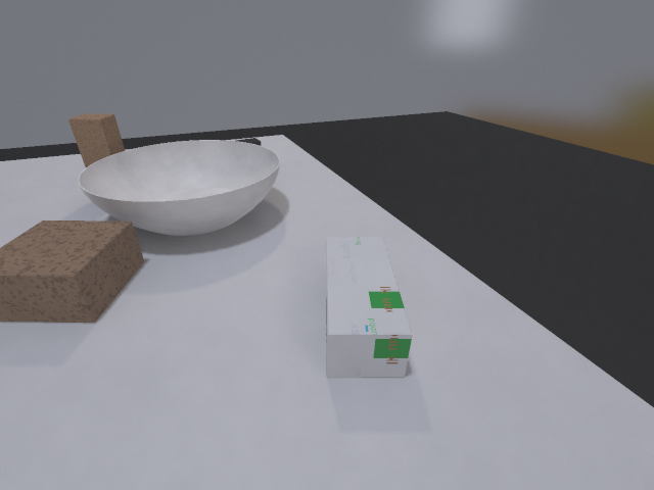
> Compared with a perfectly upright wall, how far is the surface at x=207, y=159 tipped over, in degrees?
34 degrees.
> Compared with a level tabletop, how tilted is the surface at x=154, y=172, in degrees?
51 degrees.
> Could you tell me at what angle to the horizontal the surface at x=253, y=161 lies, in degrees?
60 degrees.
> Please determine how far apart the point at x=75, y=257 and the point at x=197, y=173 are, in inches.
10.4 inches.
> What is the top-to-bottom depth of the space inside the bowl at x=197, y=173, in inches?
2.3 inches.
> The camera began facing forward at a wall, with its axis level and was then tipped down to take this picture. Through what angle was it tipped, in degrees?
31 degrees.
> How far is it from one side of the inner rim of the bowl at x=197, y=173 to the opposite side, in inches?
8.6 inches.
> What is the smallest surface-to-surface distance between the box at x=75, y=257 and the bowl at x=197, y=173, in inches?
0.4 inches.
